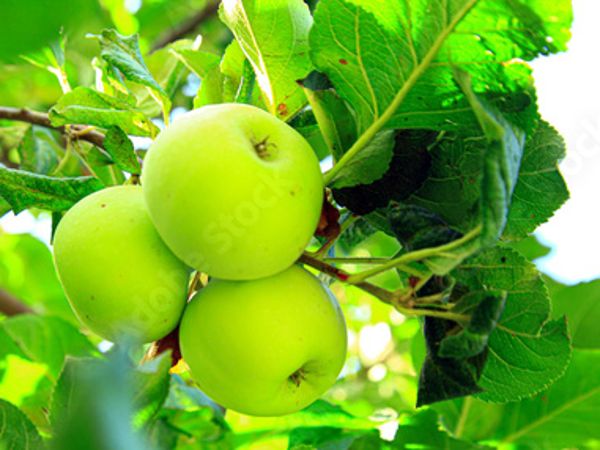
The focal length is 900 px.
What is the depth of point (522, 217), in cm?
37.9
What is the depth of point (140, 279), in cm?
35.5
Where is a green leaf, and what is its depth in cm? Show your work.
Position in the image: (492, 178)
Edge pixels: (474, 252), (498, 112)
Size in the image = sqrt((498 - 474)^2 + (252 - 112)^2) = 142 px
Actual size: about 4.9 cm
Depth = focal length * actual size / size in the image = 900 * 4.9 / 142 = 31.1 cm
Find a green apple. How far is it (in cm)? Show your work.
Position in the image: (233, 191)
Edge pixels: (159, 134), (304, 247)
Size in the image = sqrt((304 - 159)^2 + (247 - 134)^2) = 184 px
Actual size: about 6.8 cm
Depth = focal length * actual size / size in the image = 900 * 6.8 / 184 = 33.3 cm
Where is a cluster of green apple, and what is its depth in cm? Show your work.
Position in the image: (224, 236)
Edge pixels: (151, 145), (300, 406)
Size in the image = sqrt((300 - 151)^2 + (406 - 145)^2) = 301 px
Actual size: about 11.8 cm
Depth = focal length * actual size / size in the image = 900 * 11.8 / 301 = 35.3 cm
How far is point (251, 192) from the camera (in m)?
0.325
